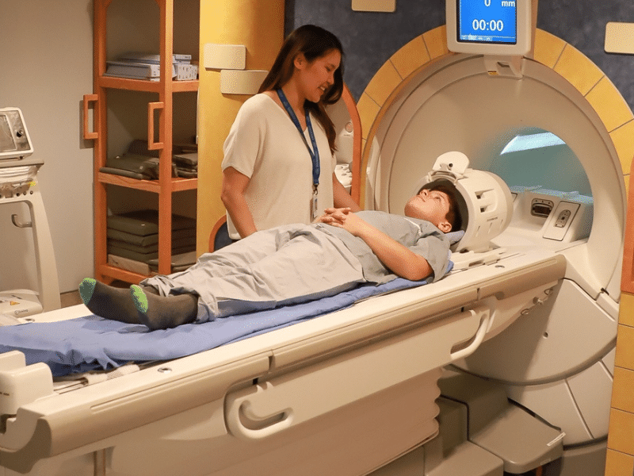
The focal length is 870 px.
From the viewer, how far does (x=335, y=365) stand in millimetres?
2277

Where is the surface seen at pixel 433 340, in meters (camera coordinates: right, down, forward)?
(0.35, 0.31, 2.60)

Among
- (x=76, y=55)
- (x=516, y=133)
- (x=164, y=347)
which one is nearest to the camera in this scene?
(x=164, y=347)

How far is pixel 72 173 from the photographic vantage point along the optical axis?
534cm

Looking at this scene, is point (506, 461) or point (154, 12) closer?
point (506, 461)

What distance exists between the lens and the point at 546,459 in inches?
125

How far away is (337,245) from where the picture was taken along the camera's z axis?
8.61 feet

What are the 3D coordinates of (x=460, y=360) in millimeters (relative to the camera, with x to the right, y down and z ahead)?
(586, 499, 3537)

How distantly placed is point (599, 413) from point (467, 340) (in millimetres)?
684

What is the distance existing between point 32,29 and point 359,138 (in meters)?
2.48

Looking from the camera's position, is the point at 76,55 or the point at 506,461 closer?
the point at 506,461

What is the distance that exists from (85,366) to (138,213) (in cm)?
384

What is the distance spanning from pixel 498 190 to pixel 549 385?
79 cm

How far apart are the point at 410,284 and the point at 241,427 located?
0.83m

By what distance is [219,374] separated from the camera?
1973 millimetres

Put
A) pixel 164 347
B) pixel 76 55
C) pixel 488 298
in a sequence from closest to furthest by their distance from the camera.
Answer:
pixel 164 347 < pixel 488 298 < pixel 76 55

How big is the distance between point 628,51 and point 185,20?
346 cm

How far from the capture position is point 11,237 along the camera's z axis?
16.8ft

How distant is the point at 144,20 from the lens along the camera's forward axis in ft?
18.0

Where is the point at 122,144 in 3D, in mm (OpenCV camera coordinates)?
(-1231, -590, 5573)

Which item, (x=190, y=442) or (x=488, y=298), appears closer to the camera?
(x=190, y=442)

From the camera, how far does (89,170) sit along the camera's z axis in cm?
543

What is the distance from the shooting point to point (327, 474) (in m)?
2.56
